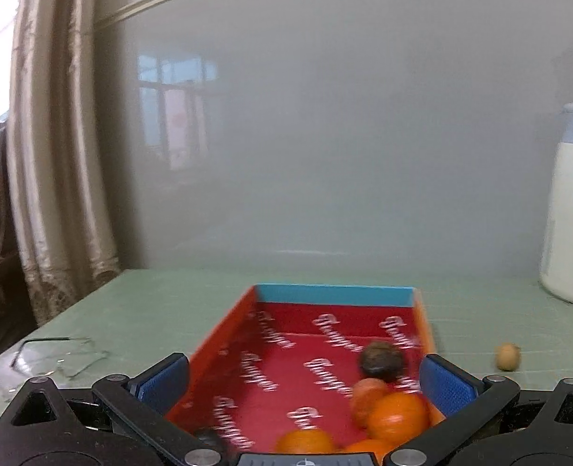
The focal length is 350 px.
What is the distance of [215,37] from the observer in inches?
21.62

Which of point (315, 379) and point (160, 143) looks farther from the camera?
point (160, 143)

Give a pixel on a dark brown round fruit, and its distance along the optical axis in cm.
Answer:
[383,360], 27.5 cm

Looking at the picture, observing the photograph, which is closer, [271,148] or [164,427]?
[164,427]

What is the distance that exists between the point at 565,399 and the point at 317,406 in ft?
0.727

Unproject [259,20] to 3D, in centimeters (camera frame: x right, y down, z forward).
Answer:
(-5.1, -36.3, 52.0)

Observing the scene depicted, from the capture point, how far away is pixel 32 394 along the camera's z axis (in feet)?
0.229

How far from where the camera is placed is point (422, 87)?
1.554 ft

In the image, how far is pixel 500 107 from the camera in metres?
0.441

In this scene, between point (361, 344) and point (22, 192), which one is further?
point (22, 192)

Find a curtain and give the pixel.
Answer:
(53, 136)

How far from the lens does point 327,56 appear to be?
50.5 cm

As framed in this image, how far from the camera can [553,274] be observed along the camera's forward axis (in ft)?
1.254

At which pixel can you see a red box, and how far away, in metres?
[278,338], 0.364 metres

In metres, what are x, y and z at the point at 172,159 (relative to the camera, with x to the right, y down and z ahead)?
(-0.213, -0.141, 0.625)

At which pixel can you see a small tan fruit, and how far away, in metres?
[507,357], 0.258 metres

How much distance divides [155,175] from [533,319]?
66.6 centimetres

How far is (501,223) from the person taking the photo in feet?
1.571

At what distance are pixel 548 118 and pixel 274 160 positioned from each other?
456 mm

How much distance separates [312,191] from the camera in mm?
562
